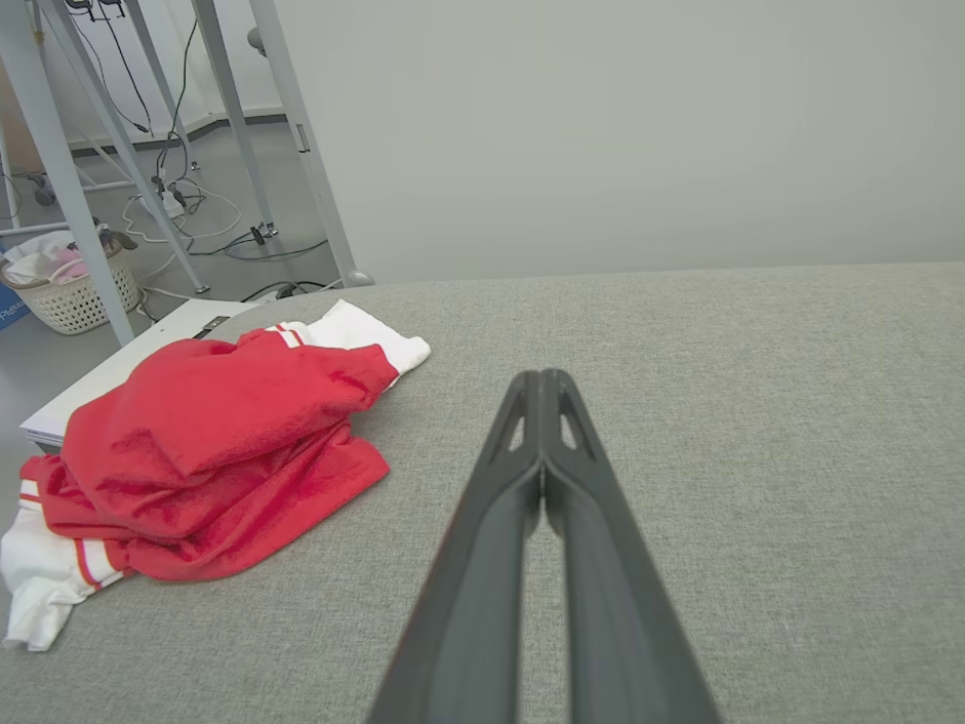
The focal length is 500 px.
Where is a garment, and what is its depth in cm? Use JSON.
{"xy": [215, 459], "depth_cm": 23.7}
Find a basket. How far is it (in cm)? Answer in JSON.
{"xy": [65, 304], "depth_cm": 111.4}
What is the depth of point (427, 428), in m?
0.309
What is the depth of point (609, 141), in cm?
59.6
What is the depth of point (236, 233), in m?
1.591
